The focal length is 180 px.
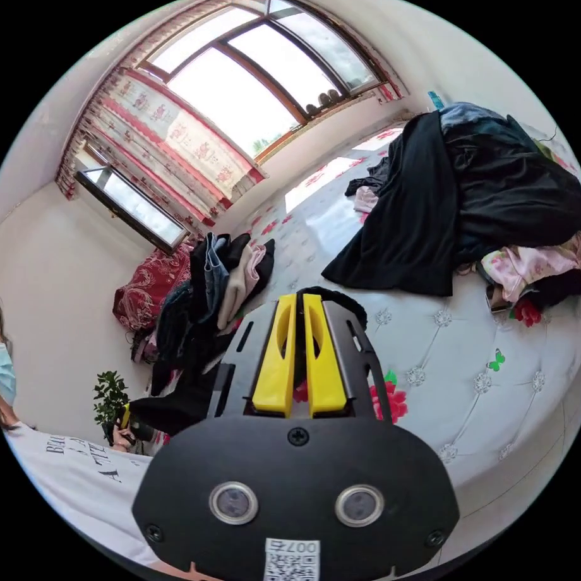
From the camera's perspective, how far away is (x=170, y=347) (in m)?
0.732

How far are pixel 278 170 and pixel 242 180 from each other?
1.147ft

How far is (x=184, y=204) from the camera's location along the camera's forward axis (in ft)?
4.732

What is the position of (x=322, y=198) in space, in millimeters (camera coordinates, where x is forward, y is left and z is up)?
(907, -174, 510)

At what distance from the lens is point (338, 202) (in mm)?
762

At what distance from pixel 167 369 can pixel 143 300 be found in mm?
564

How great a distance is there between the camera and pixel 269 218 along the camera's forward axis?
1303 mm

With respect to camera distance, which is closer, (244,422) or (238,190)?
(244,422)

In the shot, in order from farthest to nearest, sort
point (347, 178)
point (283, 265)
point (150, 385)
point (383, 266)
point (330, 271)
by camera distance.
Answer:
1. point (150, 385)
2. point (347, 178)
3. point (283, 265)
4. point (330, 271)
5. point (383, 266)

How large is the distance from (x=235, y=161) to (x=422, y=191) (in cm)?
154.6

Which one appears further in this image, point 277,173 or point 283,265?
point 277,173

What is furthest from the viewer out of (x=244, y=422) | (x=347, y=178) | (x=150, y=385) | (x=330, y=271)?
(x=150, y=385)

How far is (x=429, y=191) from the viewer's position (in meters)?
0.321

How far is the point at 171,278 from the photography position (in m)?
1.371

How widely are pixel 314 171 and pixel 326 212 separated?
2.986 ft

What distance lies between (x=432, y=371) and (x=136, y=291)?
66.07 inches

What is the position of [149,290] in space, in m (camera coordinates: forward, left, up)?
(1.170, 1.128, 0.017)

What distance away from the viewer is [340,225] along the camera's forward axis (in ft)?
2.090

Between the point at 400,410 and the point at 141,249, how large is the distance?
2.583m

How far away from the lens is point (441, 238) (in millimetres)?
290

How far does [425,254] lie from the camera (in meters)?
0.323

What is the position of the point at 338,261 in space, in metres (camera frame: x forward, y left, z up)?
(0.497, -0.138, 0.083)
